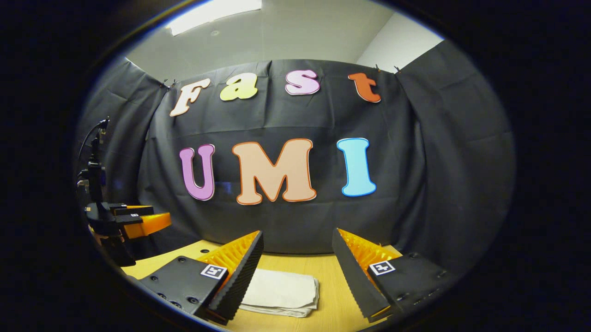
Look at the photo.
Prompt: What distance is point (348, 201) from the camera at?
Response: 0.611 meters

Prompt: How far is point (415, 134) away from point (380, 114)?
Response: 0.257 meters

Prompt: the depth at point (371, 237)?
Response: 0.585 meters

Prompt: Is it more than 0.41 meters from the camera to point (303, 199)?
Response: yes

